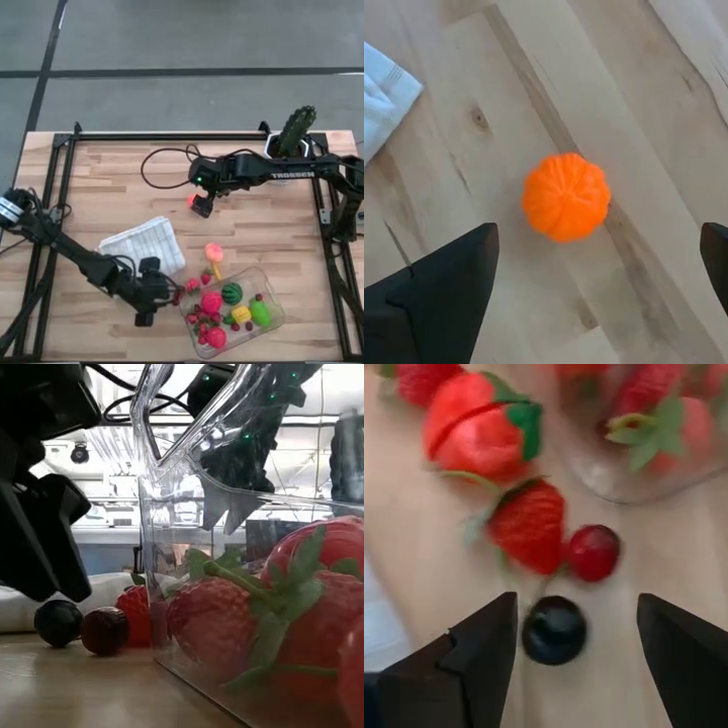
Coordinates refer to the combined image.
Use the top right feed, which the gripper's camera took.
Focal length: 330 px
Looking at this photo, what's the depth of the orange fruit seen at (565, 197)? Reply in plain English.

The orange fruit seen at (565, 197) sits 17.9 cm from the camera.

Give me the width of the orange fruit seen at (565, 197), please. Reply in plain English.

The orange fruit seen at (565, 197) is roughly 5.1 cm across.

